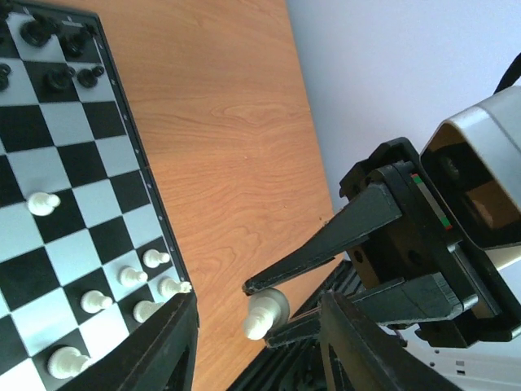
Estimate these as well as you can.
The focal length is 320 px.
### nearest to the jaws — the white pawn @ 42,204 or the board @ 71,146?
The white pawn

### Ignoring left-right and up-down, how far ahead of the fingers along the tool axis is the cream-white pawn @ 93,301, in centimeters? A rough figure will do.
10 cm

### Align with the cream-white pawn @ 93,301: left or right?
Left

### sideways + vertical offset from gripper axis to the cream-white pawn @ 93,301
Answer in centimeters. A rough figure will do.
Left 12 cm, down 9 cm

